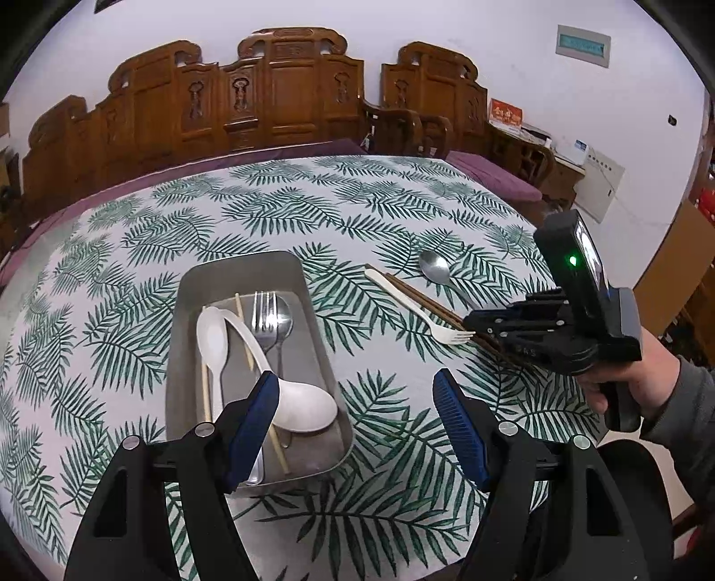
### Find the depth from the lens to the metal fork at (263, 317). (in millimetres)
270

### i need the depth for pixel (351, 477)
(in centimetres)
17.5

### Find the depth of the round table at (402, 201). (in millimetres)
491

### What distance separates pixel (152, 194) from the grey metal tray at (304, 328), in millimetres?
570

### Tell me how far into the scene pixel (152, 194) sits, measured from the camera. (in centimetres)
48.7

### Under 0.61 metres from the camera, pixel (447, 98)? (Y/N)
N

